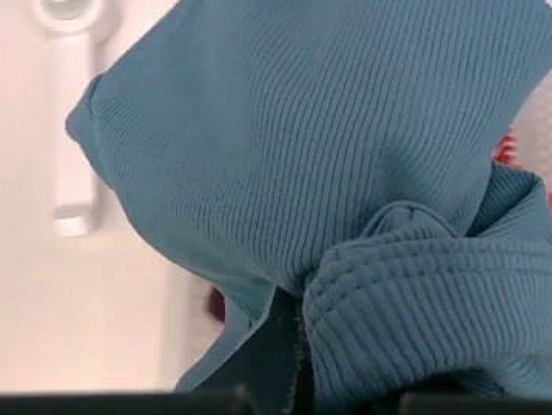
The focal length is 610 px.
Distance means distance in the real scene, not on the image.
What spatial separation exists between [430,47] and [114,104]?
77mm

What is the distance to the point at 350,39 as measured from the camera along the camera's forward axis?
0.390ft

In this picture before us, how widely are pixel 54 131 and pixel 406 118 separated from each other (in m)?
0.422

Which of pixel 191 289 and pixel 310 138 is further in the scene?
pixel 191 289

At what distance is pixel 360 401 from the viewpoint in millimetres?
80

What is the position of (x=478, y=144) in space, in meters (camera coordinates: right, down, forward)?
(0.040, -0.013, 0.116)

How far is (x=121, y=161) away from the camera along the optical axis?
14.5 cm

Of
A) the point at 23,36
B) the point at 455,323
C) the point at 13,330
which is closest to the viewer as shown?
the point at 455,323

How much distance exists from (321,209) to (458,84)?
1.48 inches

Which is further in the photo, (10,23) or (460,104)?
(10,23)

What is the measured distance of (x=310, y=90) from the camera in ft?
0.385

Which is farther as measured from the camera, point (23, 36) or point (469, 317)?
point (23, 36)

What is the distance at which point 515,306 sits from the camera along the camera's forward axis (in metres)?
0.084

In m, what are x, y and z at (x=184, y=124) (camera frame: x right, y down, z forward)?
(-0.020, -0.018, 0.135)

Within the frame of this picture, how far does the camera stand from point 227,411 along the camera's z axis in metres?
0.041

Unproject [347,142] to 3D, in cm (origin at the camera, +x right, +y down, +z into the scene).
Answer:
(1.4, -1.2, 11.3)

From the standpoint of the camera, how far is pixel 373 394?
78mm

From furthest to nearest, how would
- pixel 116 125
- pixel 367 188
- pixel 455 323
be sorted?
pixel 116 125, pixel 367 188, pixel 455 323

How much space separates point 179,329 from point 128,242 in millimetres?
75

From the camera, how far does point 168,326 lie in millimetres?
451

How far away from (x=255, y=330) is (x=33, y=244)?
0.399m

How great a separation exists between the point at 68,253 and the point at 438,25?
0.397 metres

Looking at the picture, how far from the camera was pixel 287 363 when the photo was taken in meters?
0.091
